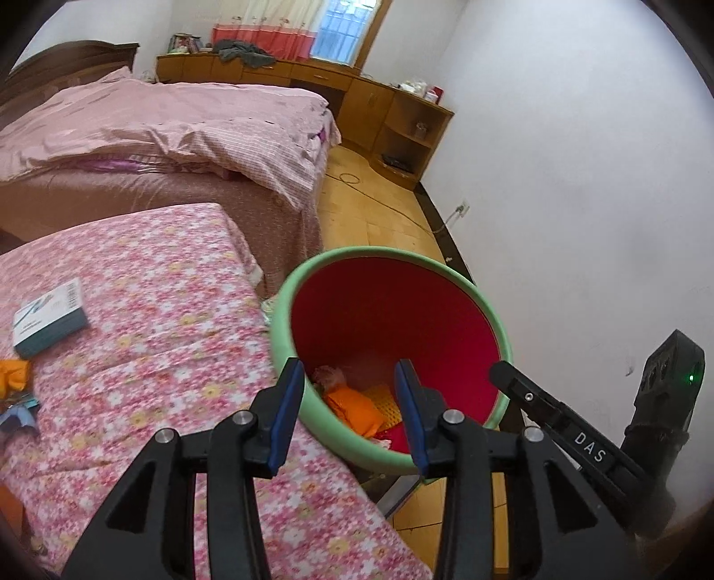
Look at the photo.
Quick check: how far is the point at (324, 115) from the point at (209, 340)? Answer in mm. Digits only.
1744
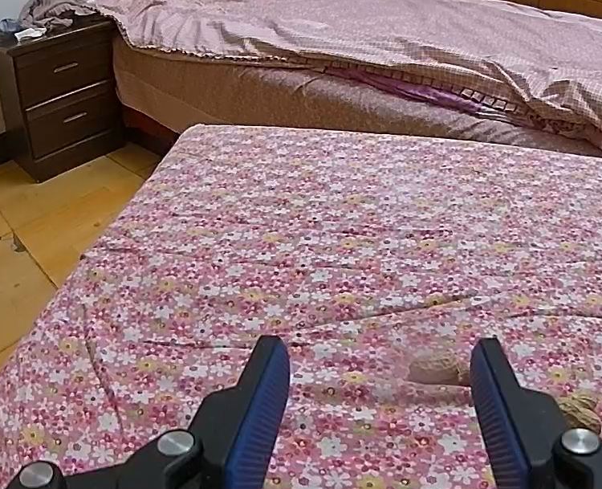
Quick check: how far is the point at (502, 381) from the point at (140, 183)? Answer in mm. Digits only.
1660
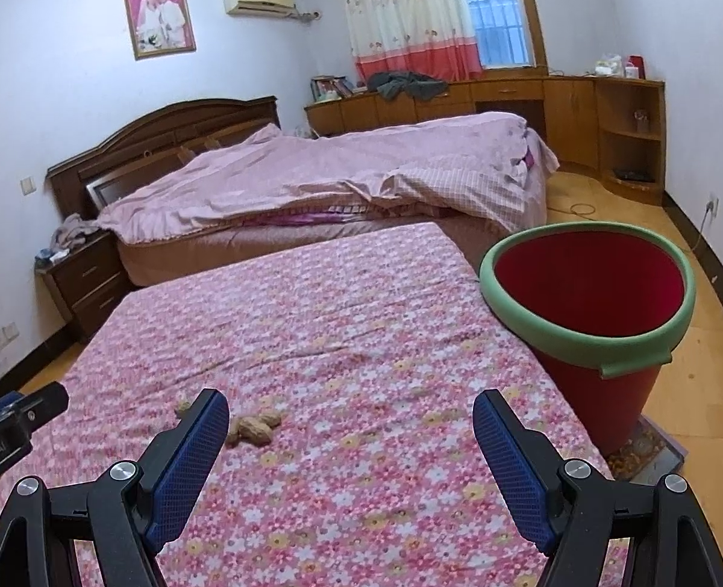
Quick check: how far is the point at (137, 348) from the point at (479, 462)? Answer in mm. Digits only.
432
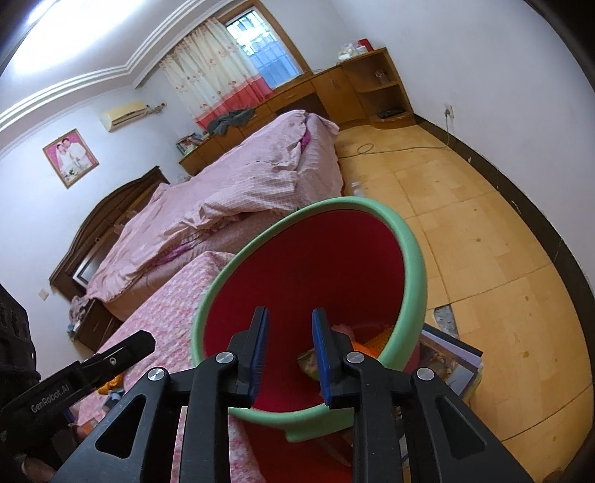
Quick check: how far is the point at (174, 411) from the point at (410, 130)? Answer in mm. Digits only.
2267
